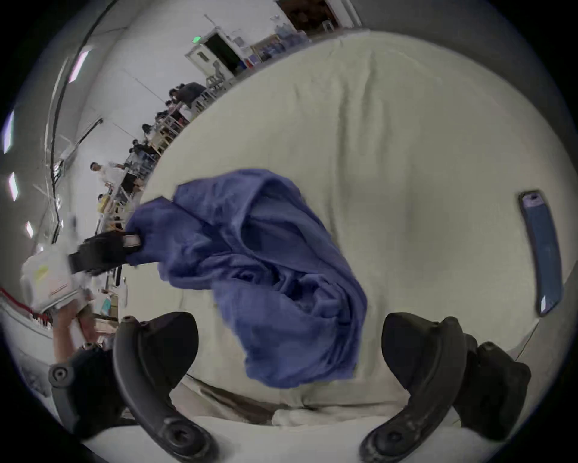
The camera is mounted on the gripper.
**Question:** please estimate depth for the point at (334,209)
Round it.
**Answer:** 0.19 m.

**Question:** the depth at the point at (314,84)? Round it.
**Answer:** 0.34 m.

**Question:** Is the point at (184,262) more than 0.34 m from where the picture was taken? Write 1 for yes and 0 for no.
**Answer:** 0

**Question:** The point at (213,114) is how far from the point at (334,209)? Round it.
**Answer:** 0.91 m.

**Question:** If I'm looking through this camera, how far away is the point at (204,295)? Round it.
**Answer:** 0.24 m.

